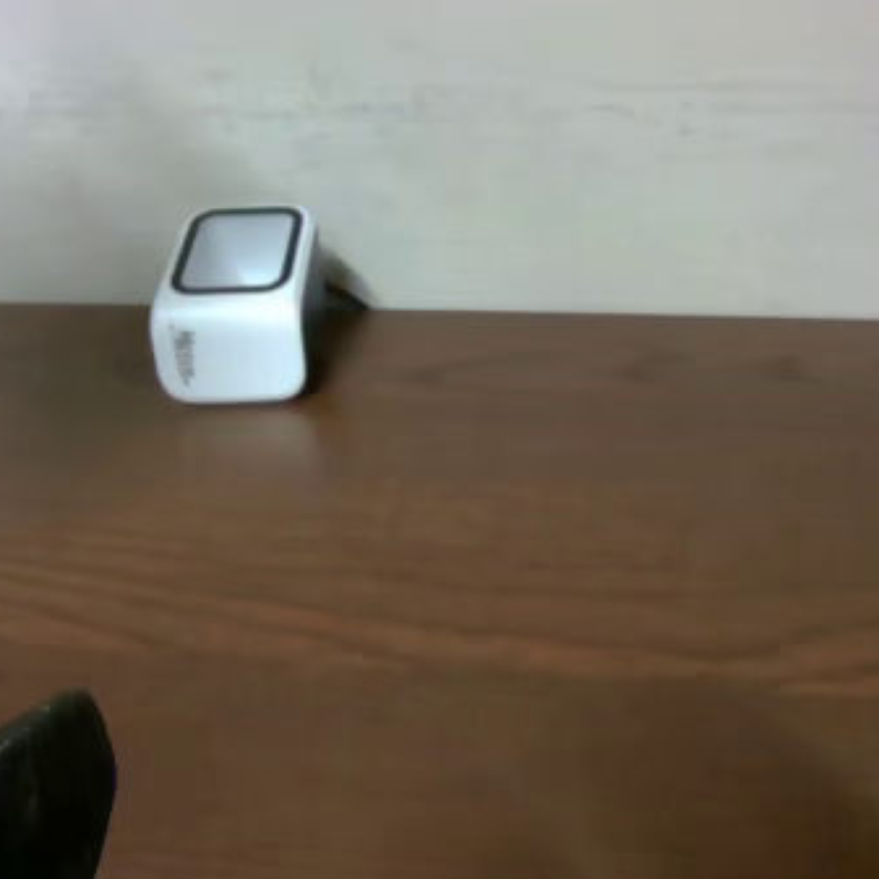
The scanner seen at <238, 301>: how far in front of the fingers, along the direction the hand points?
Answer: 389 mm
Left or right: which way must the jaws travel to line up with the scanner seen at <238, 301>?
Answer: Left
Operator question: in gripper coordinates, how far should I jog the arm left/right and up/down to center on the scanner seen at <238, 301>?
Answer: Left by 161 mm, then down by 53 mm
